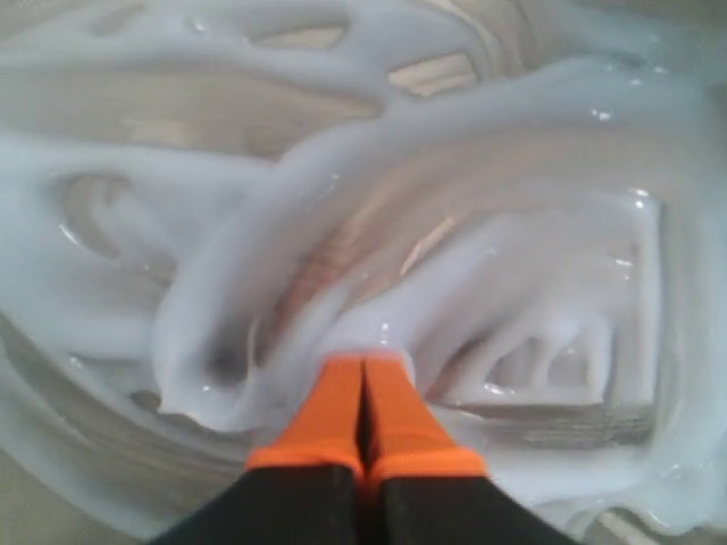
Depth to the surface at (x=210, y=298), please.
Around 4.6 inches.
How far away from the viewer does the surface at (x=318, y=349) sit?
Around 4.7 inches.
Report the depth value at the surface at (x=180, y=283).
Around 4.5 inches.
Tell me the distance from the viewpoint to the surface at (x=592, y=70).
Around 4.5 inches.
